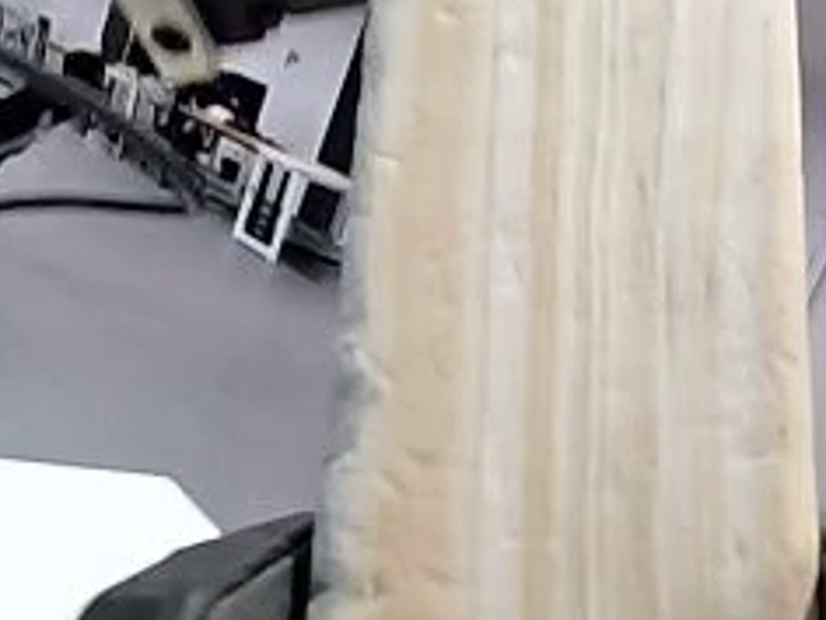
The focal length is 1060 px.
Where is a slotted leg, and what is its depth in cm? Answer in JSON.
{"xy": [575, 243], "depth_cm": 9.3}
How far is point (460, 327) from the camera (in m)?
0.089
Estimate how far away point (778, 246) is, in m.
0.095
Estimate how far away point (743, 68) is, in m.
0.100
